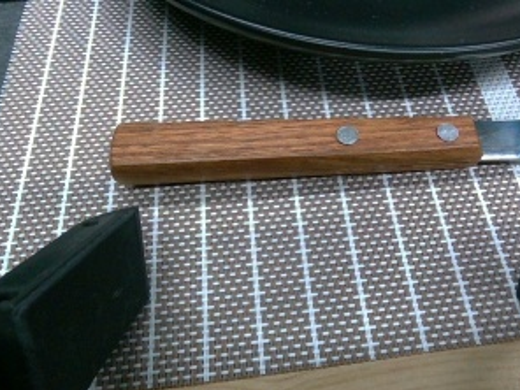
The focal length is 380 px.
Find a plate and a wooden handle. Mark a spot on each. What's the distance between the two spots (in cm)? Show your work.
Plate: at (383, 30), depth ≈ 10.9 cm
Wooden handle: at (192, 151), depth ≈ 9.8 cm
Difference in the image plane ≈ 6.4 cm
Depth difference = 10.9 - 9.8 = 1.1 cm
Straight-line distance = √(difference in the image plane² + depth difference²) = √(6.4² + 1.1²) = 6.5 cm
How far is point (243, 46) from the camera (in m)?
0.129
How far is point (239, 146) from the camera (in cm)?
9.9
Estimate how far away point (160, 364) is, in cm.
8.7
